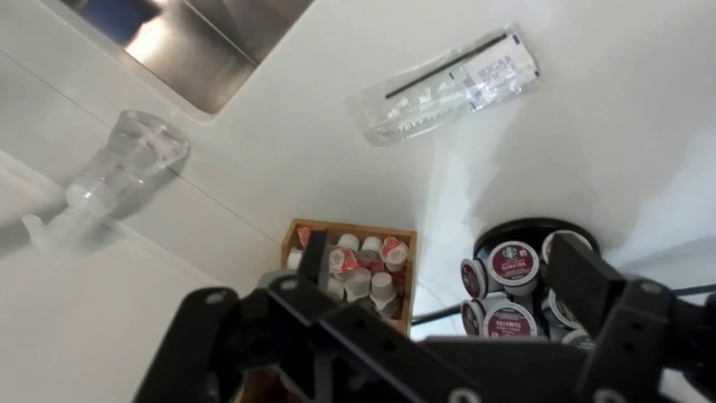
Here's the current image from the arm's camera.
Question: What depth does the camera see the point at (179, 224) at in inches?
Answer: 20.0 inches

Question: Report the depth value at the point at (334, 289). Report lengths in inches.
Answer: 21.4 inches

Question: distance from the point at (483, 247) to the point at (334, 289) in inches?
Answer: 7.8 inches

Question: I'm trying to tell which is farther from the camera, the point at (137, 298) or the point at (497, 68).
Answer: the point at (137, 298)

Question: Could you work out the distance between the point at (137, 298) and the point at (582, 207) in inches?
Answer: 19.5 inches

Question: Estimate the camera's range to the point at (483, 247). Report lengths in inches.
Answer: 19.6 inches

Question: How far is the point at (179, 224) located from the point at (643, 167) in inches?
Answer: 20.0 inches

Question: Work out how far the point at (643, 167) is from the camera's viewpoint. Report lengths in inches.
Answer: 15.4 inches

